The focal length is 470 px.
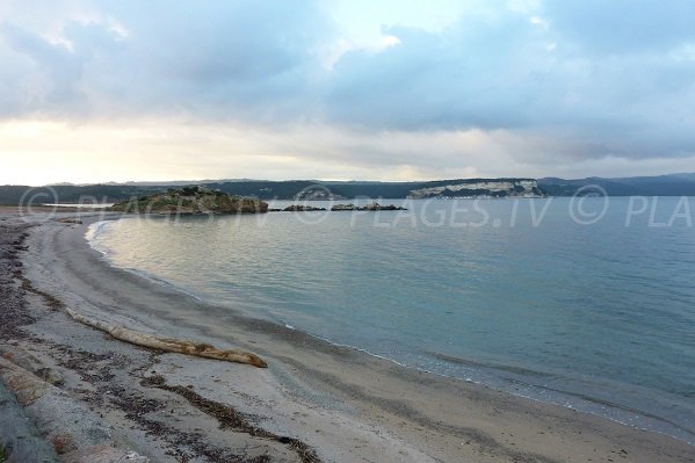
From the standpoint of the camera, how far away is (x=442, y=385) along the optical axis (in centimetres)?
1383

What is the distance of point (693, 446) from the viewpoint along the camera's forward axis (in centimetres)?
1061

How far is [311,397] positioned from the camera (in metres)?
12.2

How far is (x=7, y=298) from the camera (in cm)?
2005

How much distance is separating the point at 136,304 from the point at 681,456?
2217cm

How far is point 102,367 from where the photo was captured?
39.4 ft

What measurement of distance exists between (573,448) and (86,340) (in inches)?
548

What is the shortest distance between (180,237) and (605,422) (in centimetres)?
6272

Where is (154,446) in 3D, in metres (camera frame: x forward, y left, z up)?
(7.73, 3.18, -3.55)

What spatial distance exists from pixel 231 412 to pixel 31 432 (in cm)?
416

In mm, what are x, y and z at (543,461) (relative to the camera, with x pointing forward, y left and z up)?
(9522, -3983, -4671)

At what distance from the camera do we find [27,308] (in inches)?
731

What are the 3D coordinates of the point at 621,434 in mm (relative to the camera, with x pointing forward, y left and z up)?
(11025, -6439, -4779)

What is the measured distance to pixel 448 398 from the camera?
12.8m

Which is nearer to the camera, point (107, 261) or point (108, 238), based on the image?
point (107, 261)

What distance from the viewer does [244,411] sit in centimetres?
1016

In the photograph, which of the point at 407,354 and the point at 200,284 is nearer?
the point at 407,354

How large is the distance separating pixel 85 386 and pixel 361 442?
20.4 ft

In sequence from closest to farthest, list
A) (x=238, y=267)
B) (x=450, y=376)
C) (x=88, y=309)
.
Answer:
(x=450, y=376) < (x=88, y=309) < (x=238, y=267)

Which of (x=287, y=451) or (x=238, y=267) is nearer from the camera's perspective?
(x=287, y=451)

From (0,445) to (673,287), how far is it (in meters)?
34.4

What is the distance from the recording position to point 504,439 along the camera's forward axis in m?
10.4

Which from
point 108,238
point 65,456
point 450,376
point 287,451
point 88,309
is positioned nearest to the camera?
point 65,456
